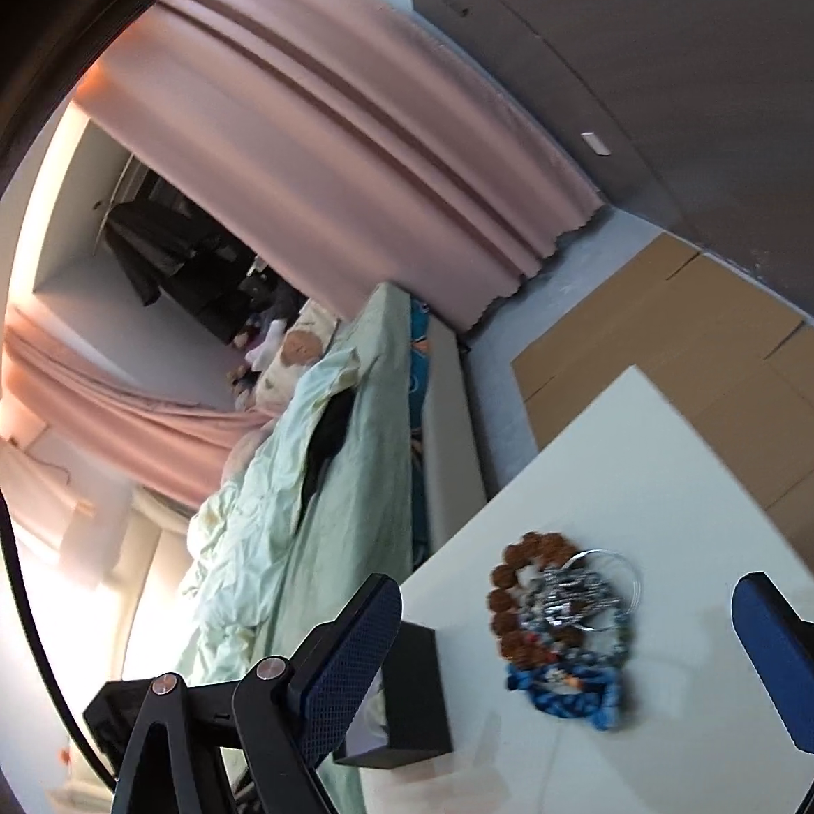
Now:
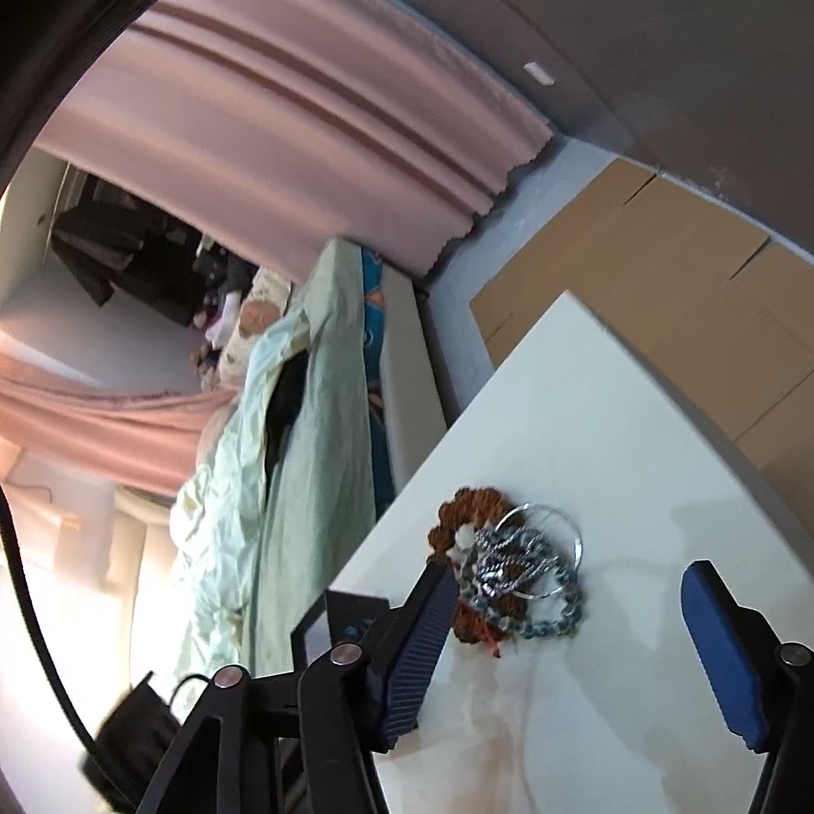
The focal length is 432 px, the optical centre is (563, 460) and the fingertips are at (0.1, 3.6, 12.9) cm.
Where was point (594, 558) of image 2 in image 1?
[650, 602]
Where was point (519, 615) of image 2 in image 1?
[575, 644]
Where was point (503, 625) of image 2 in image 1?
[555, 648]
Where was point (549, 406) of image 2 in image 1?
[616, 465]
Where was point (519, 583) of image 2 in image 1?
[580, 617]
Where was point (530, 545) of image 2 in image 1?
[594, 586]
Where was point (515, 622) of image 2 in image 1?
[568, 647]
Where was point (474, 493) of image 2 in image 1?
[541, 537]
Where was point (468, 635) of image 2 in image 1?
[526, 663]
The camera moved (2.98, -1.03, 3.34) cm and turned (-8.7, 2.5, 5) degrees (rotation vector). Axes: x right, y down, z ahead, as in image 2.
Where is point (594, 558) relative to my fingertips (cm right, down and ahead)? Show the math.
Match in image 1: (650, 602)
Lens distortion: too large to triangulate
Estimated depth ≈ 21.1 cm
Right of the camera = (x - centre x) * depth / focal length = (594 - 563) * 21.1 / 432 = 1.5 cm
Down from the camera = (y - centre y) * depth / focal length = (558 - 460) * 21.1 / 432 = 4.8 cm
Offset = (right, down, depth) - fingertips = (1.5, 4.8, 21.1) - (0.1, 3.6, 12.9) = (1.4, 1.2, 8.2) cm
Between the fingers? no
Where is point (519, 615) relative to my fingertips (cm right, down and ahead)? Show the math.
Match in image 1: (575, 644)
Lens distortion: too large to triangulate
Estimated depth ≈ 22.3 cm
Right of the camera ≈ -2.4 cm
Down from the camera ≈ 8.4 cm
Offset = (right, down, depth) - fingertips = (-2.4, 8.4, 22.3) - (0.1, 3.6, 12.9) = (-2.5, 4.8, 9.4) cm
Between the fingers? no
